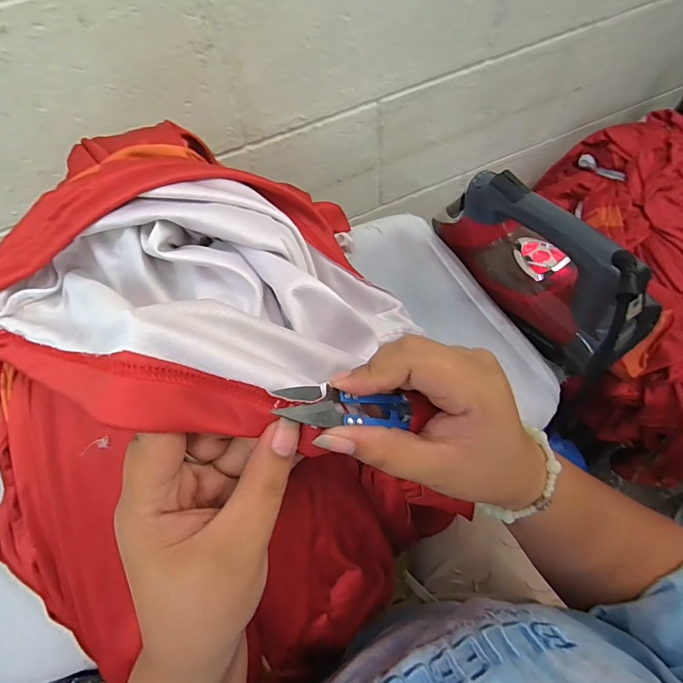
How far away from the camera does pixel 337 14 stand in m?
0.499

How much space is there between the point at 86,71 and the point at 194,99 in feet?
0.367

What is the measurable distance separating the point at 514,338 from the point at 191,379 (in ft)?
1.233

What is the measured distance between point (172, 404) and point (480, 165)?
2.700ft

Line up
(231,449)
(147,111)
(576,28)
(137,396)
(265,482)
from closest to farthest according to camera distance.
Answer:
1. (137,396)
2. (265,482)
3. (231,449)
4. (147,111)
5. (576,28)

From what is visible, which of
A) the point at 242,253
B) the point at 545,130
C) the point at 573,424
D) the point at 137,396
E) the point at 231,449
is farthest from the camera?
the point at 573,424

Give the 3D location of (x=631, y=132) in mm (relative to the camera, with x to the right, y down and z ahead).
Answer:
(529, -382, 752)

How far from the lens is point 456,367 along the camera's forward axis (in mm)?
187

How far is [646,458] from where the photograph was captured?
0.760 metres

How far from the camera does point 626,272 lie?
341 mm

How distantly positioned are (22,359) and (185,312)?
0.174m

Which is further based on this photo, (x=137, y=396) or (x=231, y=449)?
(x=231, y=449)

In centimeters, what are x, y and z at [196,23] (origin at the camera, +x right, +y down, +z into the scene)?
(-15.7, -34.6, 44.8)

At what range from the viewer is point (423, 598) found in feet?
1.571

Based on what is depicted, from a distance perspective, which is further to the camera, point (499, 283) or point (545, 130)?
point (545, 130)

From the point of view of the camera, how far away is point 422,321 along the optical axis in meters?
0.457

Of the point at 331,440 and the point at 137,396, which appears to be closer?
the point at 137,396

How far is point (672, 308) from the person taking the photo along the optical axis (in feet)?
2.091

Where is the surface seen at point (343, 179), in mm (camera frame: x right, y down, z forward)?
(4, -277, 704)

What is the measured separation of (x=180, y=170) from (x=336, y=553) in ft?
0.978

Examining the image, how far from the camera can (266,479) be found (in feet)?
0.589

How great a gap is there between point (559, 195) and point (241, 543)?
0.864 metres

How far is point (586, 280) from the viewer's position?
39.8cm
